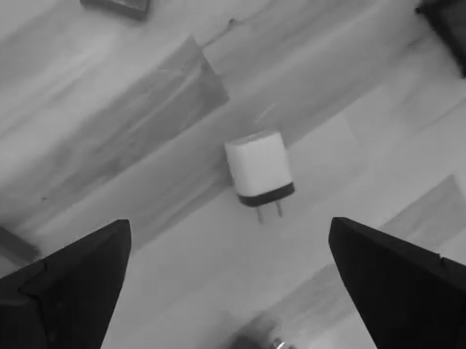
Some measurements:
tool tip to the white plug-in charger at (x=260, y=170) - 5.9 cm.
